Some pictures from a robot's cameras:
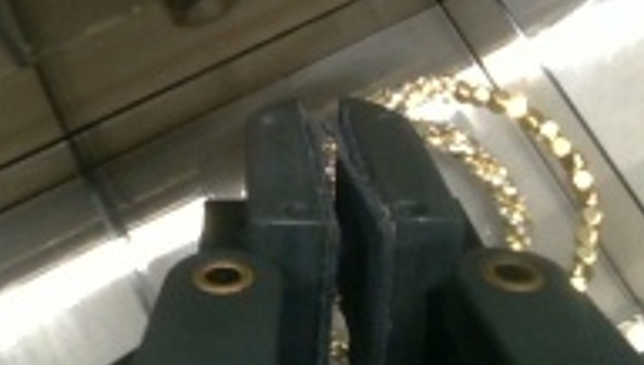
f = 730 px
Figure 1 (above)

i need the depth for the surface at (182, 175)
Roughly 0.131 m.
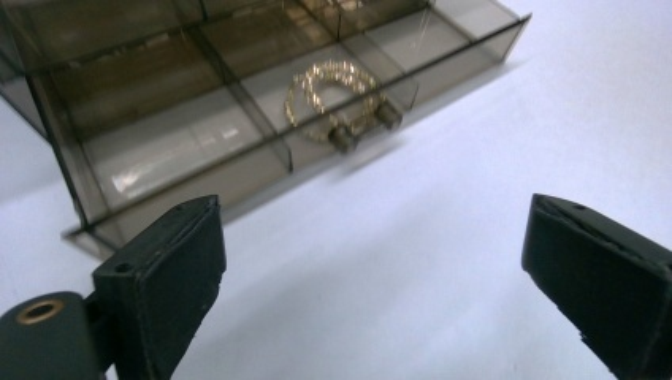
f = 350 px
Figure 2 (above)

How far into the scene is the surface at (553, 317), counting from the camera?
Roughly 0.130 m.
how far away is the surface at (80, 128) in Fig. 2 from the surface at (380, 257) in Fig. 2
Roughly 0.155 m.
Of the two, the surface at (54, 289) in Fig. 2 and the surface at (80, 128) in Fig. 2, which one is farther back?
The surface at (80, 128) in Fig. 2.
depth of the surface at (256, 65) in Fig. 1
Roughly 0.137 m.
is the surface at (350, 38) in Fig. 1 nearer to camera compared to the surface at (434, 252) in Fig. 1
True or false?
False.
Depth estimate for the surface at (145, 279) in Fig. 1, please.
Roughly 0.125 m.
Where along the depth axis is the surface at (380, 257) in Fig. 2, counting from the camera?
Roughly 0.140 m.
